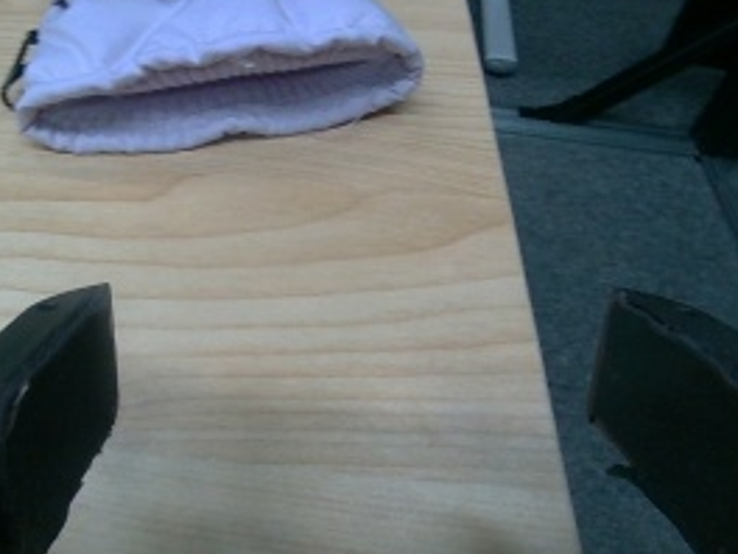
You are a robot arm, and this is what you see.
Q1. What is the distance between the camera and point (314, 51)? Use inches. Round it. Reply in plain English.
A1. The estimated depth of point (314, 51) from the camera is 7 inches.

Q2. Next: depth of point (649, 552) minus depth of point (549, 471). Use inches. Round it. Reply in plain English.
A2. In this image, point (649, 552) is behind point (549, 471) by roughly 24 inches.

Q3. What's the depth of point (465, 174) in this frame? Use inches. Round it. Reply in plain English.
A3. Along the camera's viewing axis, point (465, 174) is 7 inches out.

